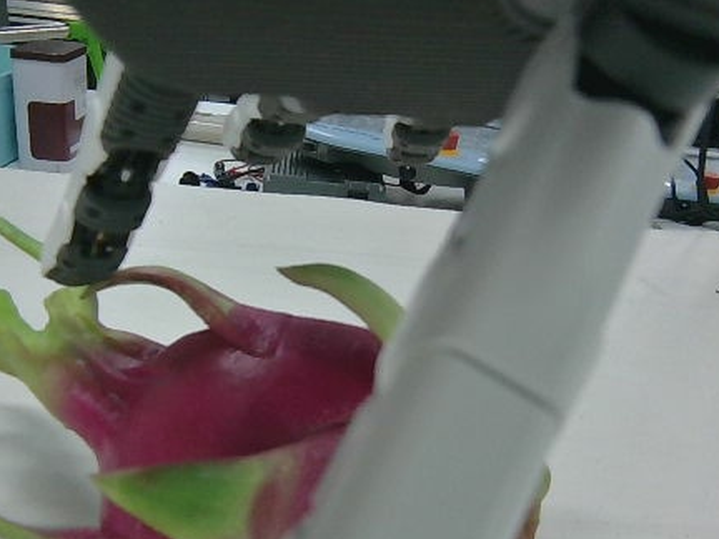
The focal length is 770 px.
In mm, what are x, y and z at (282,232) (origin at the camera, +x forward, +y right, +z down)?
(566, -57, -27)

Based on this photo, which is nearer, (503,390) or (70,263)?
(503,390)

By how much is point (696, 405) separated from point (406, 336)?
0.37m

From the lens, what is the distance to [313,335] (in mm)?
188

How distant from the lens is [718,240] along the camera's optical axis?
24.66 inches

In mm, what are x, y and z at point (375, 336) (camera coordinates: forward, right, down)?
(187, 4, 16)

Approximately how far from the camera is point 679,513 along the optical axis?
0.31 meters

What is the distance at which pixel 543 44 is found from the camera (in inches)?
3.03

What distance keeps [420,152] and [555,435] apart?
128mm

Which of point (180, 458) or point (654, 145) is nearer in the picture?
point (654, 145)

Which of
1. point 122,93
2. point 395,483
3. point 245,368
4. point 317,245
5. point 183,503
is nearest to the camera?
point 395,483

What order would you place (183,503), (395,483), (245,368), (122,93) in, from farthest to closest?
(245,368) → (183,503) → (122,93) → (395,483)

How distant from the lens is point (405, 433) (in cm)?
6.6

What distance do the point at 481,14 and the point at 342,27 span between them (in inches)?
0.61

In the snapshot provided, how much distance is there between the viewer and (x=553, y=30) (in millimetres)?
76

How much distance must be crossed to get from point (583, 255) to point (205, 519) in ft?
0.40

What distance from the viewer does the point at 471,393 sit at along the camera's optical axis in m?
0.07

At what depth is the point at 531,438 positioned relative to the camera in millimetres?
66

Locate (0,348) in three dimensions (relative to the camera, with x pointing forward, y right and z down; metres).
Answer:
(0.225, -0.106, 0.023)

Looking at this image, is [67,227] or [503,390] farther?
[67,227]

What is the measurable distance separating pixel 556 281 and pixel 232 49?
49mm

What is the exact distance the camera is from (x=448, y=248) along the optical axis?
73mm
